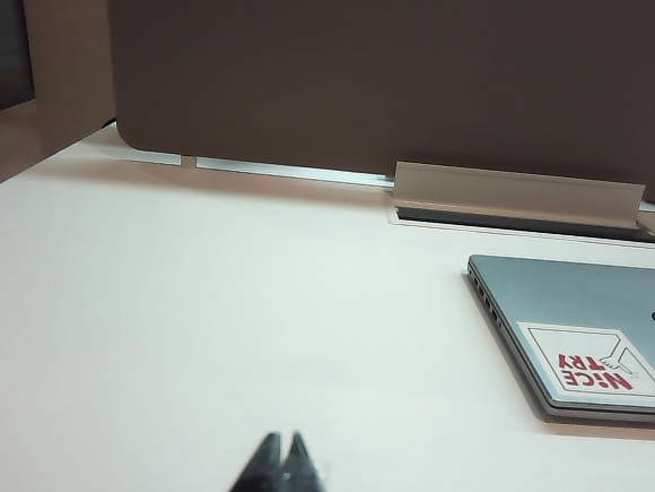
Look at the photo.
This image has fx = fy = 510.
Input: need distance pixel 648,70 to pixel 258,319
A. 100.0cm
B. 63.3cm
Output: B.
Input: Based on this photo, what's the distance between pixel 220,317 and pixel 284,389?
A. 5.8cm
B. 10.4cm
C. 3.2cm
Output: B.
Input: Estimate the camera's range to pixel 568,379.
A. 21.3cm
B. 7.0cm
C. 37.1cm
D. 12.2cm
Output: C.
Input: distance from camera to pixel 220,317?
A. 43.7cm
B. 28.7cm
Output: A.
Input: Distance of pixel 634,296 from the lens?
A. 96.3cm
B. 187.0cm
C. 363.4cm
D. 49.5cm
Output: D.
